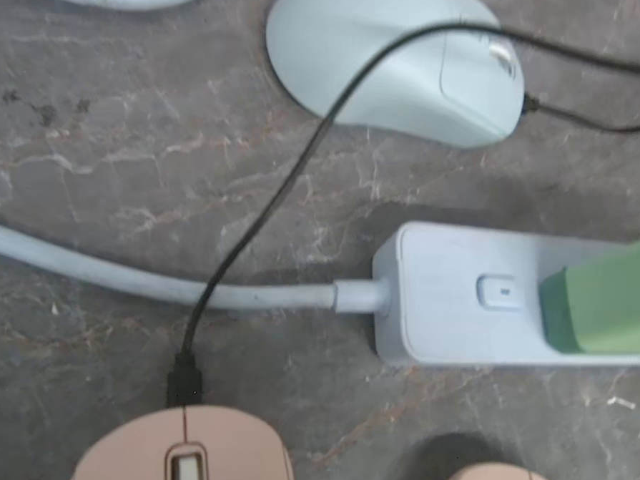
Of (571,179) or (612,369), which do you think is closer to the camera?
(612,369)

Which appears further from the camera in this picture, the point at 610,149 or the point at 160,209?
the point at 610,149

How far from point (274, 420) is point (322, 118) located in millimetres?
108

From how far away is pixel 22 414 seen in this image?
0.139 metres

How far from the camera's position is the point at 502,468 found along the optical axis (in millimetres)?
157

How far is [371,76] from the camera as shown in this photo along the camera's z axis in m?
0.174

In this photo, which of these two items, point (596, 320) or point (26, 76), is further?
point (26, 76)

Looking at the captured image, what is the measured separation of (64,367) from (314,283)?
8.1 cm

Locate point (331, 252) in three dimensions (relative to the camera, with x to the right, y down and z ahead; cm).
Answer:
(0.5, 0.5, 18.0)

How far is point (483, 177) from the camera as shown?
0.694ft

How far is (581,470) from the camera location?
185mm

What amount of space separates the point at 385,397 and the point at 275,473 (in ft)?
0.175

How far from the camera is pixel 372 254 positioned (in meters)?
0.185

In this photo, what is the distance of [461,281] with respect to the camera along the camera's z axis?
160 millimetres

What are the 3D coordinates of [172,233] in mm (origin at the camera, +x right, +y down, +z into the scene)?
(-49, -1, 165)

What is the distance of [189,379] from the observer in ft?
0.497

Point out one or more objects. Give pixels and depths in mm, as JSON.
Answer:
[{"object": "blue power strip", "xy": [454, 306], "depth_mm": 157}]

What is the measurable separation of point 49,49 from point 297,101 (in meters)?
0.085
